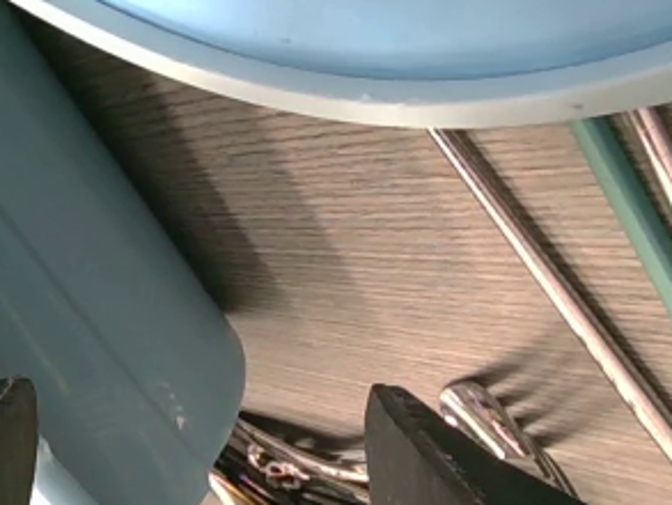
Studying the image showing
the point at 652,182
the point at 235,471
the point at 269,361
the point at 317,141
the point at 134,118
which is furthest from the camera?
the point at 235,471

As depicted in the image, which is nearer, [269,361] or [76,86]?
[76,86]

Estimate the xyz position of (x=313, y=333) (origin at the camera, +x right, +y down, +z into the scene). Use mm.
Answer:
(-7, 24, 263)

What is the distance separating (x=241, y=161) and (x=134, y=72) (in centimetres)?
3.6

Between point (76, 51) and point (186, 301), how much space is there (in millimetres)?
74

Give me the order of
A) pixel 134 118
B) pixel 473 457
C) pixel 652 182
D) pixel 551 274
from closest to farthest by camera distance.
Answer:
pixel 473 457 < pixel 652 182 < pixel 551 274 < pixel 134 118

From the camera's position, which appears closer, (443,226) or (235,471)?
(443,226)

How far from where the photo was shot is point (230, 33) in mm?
123

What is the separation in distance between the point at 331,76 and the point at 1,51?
102 mm

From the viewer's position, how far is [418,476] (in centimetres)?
11.0

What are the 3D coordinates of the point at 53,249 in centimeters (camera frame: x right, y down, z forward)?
(-6.1, -0.1, 18.8)

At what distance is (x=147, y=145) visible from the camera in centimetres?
24.8

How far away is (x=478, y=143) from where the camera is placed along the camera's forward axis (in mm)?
173

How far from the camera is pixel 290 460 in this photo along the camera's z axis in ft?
1.069

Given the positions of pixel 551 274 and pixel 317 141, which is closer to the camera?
pixel 551 274

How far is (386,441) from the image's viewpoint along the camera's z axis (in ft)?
0.424

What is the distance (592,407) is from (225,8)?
130 millimetres

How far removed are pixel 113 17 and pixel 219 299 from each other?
0.163 metres

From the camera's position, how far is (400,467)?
0.120 metres

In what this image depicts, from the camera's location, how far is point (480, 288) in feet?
0.662

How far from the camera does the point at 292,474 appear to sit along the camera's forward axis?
1.112ft

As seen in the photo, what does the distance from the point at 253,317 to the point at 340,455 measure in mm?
61

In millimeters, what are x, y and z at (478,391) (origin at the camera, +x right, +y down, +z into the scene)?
(34, 34, 225)
